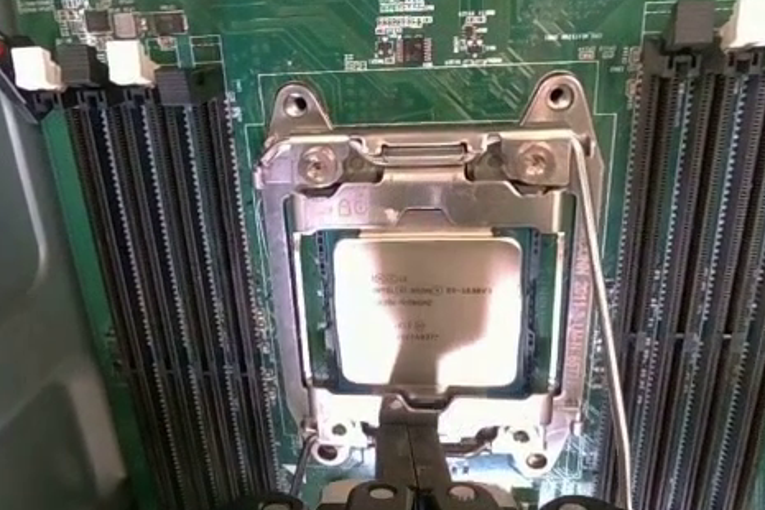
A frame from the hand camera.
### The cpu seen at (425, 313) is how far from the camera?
about 5.9in

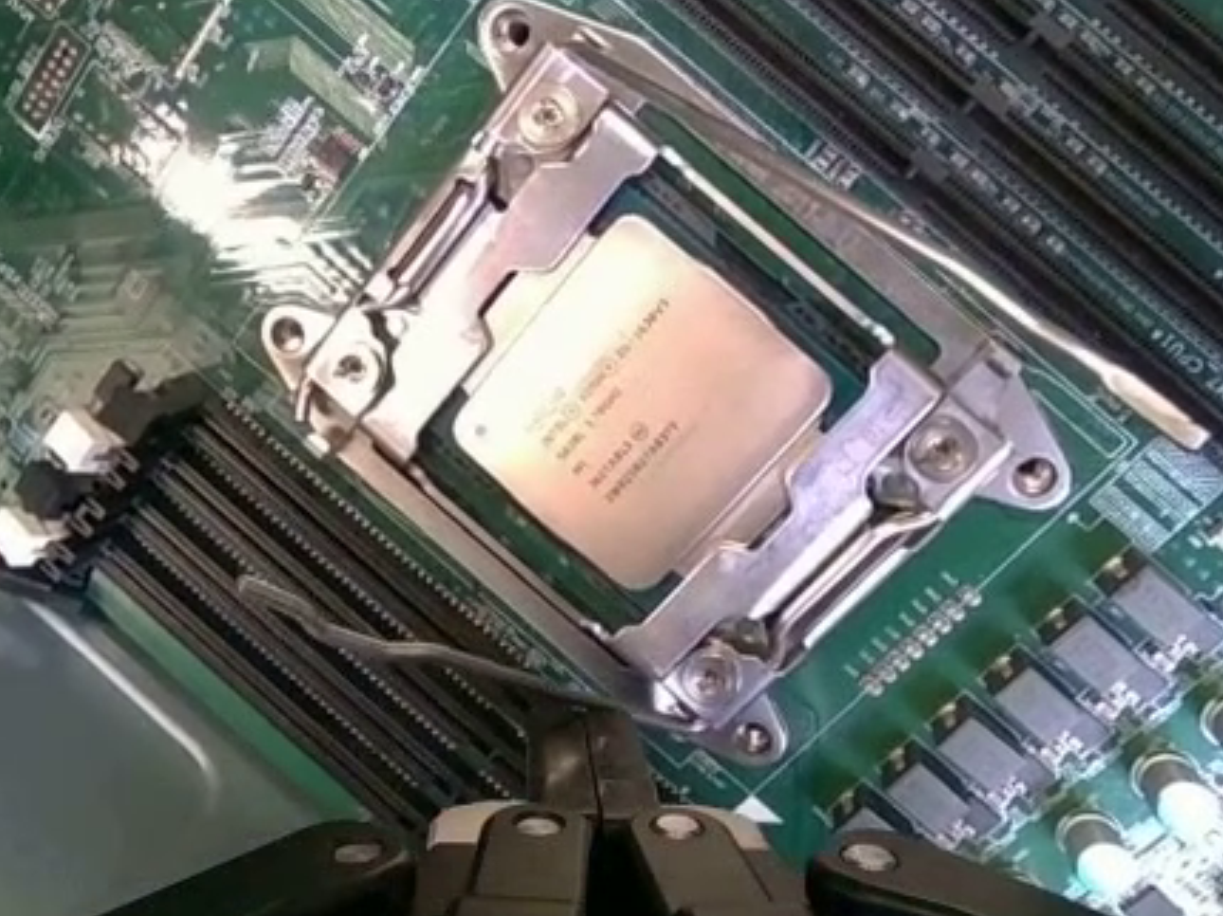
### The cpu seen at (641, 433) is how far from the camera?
about 6.2in

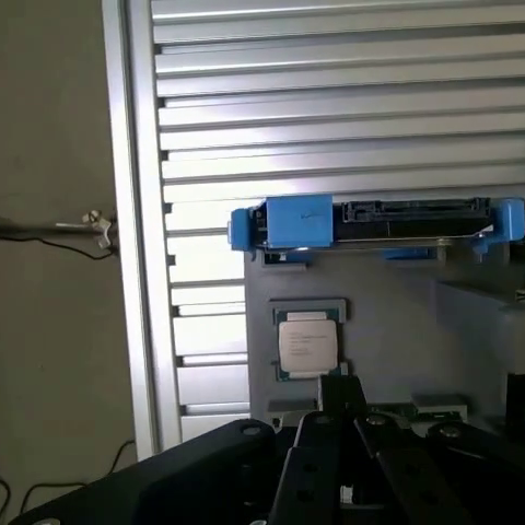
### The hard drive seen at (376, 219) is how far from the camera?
about 6.8in

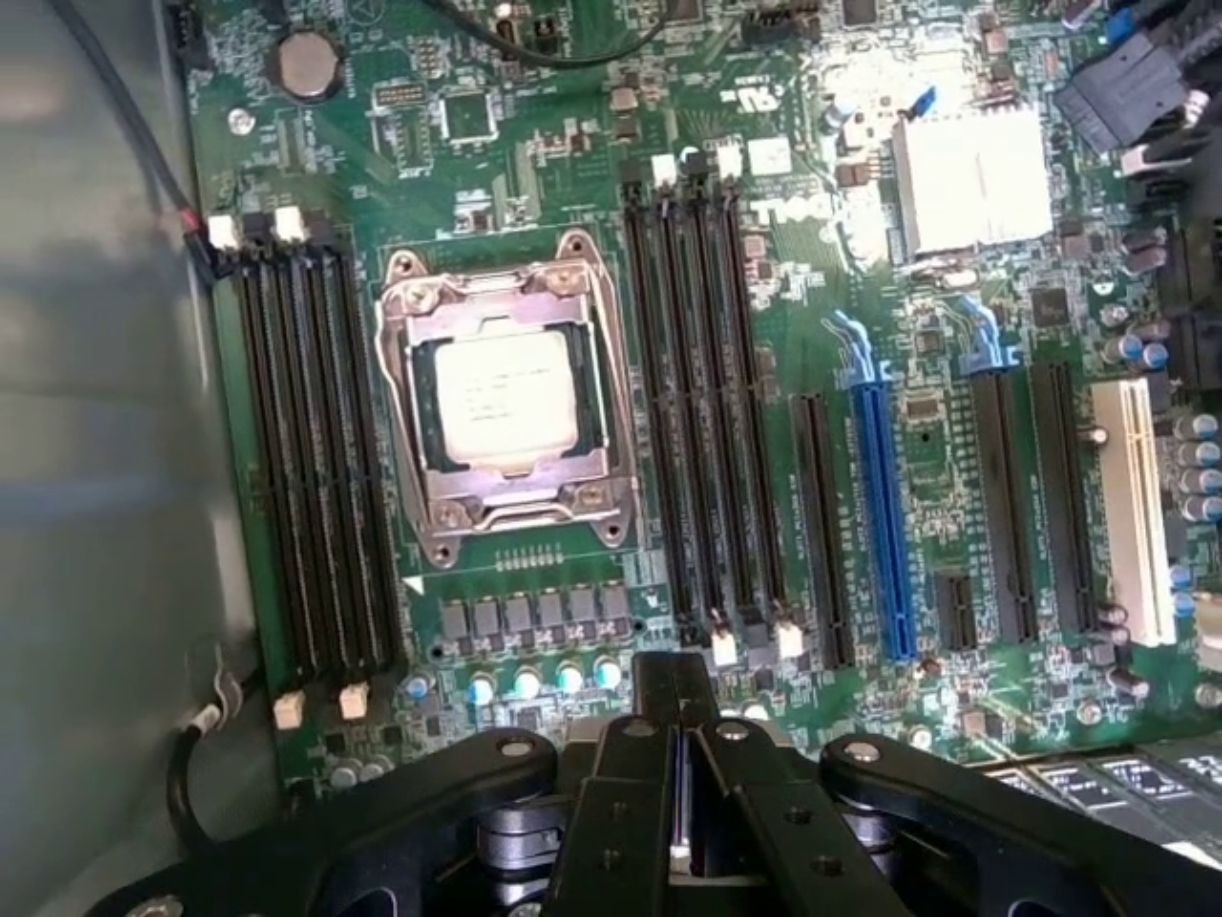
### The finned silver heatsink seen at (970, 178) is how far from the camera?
about 9.4in

